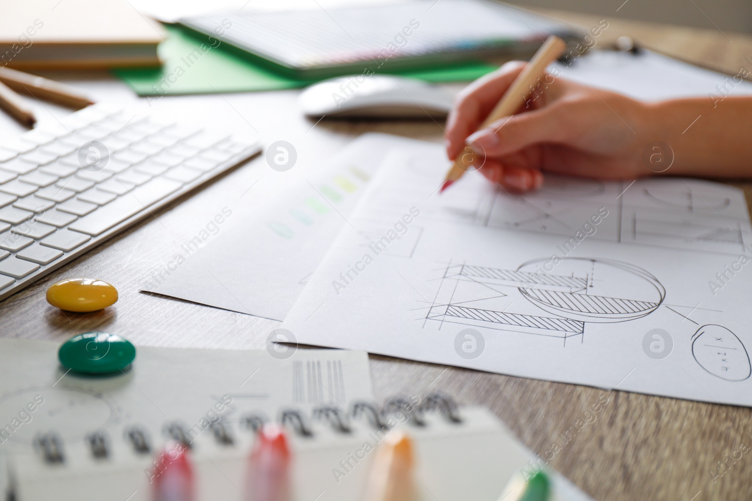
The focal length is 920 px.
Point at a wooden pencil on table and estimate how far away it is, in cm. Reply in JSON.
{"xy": [513, 97], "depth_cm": 58.0}
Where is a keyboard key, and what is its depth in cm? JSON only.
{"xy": [126, 206], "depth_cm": 49.7}
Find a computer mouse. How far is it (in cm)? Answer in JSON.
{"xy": [375, 97], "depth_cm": 66.7}
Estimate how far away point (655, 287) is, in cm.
46.2
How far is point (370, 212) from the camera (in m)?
0.524
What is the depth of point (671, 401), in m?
0.397
